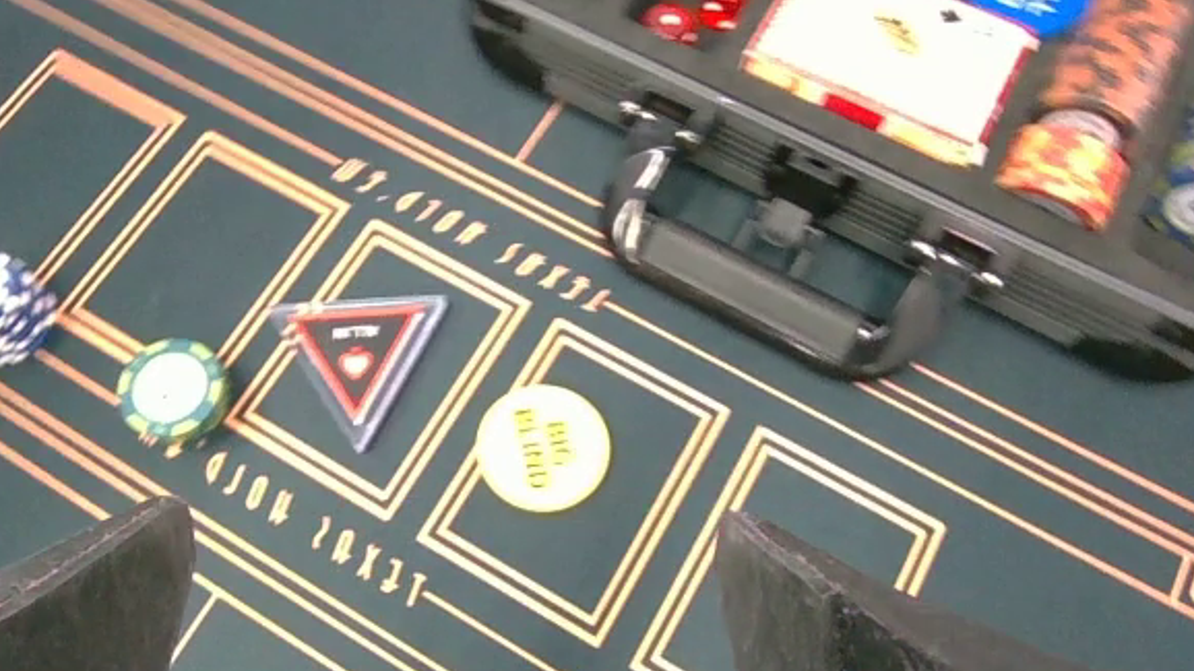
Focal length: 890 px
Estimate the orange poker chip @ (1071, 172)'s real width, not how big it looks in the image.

A gripper closing on the orange poker chip @ (1071, 172) needs an opening of about 1.6 in.

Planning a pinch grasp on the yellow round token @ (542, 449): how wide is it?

The yellow round token @ (542, 449) has a width of 2.0 in.

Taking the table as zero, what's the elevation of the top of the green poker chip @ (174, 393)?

Measured up from the table, the highest point of the green poker chip @ (174, 393) is at 0.8 in.

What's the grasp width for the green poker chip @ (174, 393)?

The real width of the green poker chip @ (174, 393) is roughly 1.6 in.

